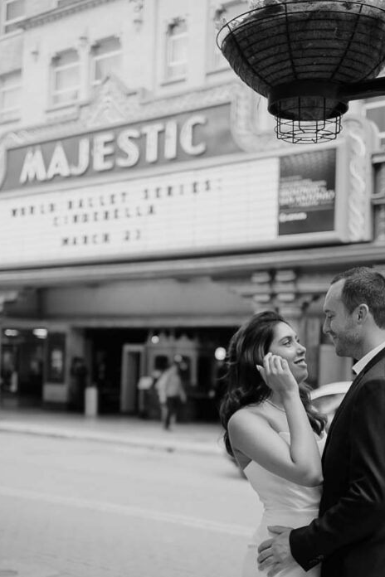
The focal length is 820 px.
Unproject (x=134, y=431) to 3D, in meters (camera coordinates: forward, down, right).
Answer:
(21.75, 3.83, -1.56)

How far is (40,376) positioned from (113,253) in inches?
426

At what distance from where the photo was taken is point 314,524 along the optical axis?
8.58ft

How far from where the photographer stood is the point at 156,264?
21084mm

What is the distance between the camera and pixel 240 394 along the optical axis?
121 inches

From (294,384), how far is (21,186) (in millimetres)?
22580

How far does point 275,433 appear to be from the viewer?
2.91 meters

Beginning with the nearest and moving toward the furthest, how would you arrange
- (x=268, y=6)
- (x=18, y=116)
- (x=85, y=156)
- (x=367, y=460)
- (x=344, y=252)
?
(x=367, y=460) < (x=268, y=6) < (x=344, y=252) < (x=85, y=156) < (x=18, y=116)

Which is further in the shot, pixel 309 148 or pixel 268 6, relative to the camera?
pixel 309 148

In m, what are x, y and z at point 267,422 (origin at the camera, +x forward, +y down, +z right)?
(2.98, 0.49, 0.28)

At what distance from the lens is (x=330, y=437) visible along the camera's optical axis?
280 centimetres

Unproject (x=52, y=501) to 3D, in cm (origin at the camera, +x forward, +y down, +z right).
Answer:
(1063, 281, -184)

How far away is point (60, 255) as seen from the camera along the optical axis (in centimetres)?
2317

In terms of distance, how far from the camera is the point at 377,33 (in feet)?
9.63

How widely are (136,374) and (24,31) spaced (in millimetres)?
12122

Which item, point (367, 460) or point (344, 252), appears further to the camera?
point (344, 252)

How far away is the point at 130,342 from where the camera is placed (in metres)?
29.5

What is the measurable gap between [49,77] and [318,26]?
25328mm

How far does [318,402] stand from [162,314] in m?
12.7

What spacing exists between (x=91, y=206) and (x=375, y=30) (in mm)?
20023

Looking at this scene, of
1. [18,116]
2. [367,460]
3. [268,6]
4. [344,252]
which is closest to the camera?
[367,460]

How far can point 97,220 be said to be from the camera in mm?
22439
